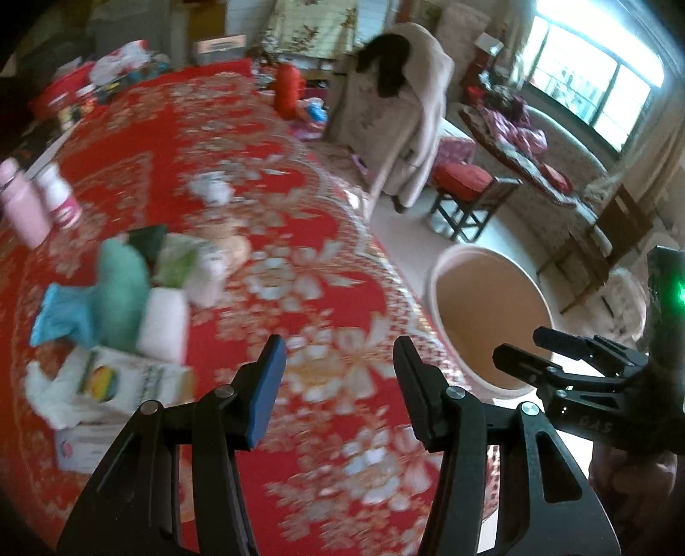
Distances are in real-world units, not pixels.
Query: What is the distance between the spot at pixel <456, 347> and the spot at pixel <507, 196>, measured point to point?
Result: 1155 mm
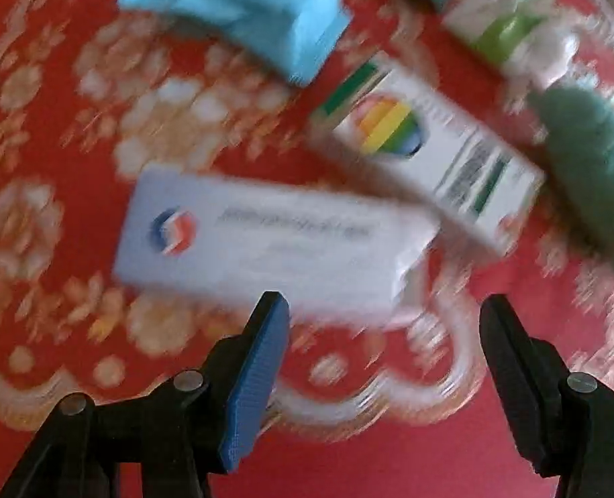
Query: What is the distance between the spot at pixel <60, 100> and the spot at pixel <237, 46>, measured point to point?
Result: 100 mm
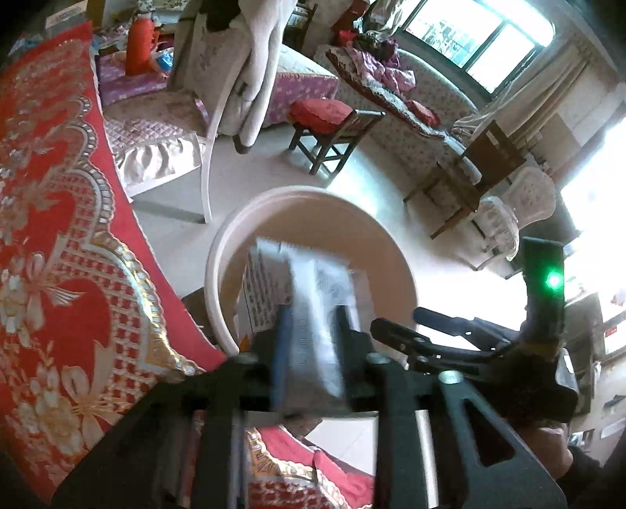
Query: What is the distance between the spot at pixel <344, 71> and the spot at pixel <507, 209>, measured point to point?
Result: 1865 mm
